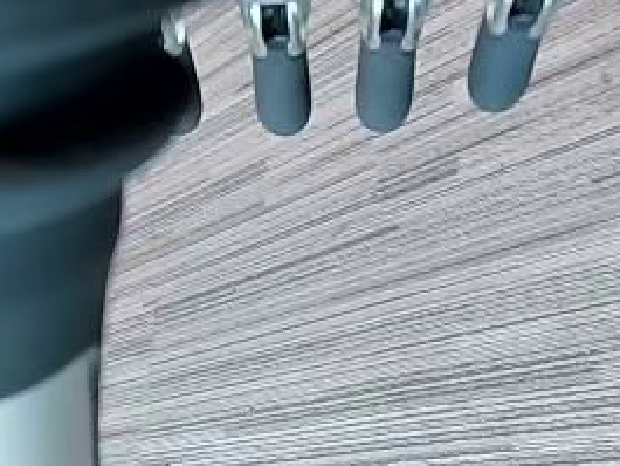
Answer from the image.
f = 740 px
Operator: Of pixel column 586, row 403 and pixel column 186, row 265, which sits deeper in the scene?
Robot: pixel column 186, row 265
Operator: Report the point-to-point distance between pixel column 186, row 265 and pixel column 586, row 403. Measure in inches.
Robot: 24.6 inches
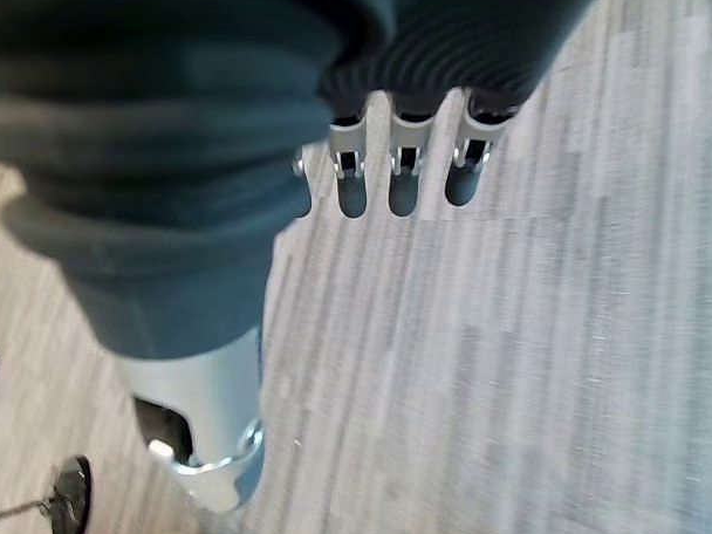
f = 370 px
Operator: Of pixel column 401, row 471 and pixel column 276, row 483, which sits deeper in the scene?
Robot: pixel column 276, row 483
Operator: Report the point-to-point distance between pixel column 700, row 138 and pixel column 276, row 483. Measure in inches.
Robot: 39.2 inches
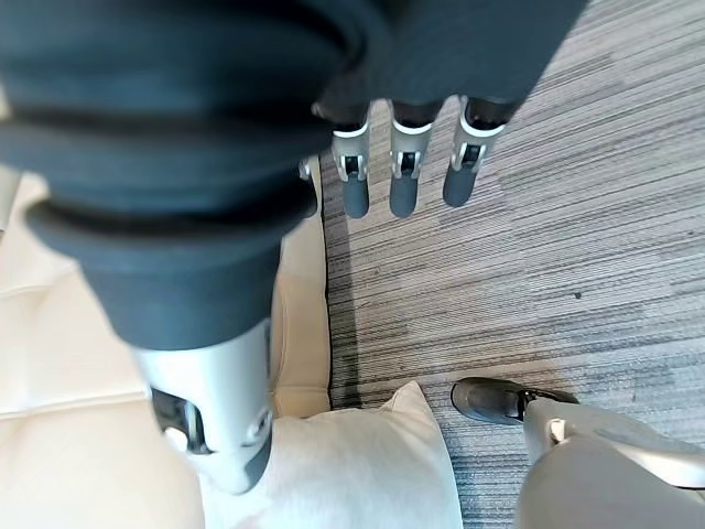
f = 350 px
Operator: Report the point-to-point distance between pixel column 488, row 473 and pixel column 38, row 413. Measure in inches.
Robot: 27.2 inches
